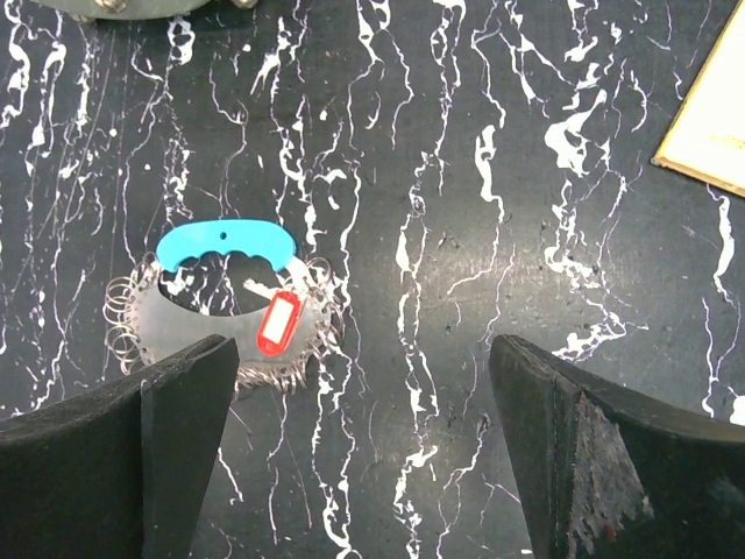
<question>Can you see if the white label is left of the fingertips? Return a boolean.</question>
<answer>True</answer>
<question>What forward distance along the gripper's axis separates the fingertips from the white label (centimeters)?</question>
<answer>11.2</answer>
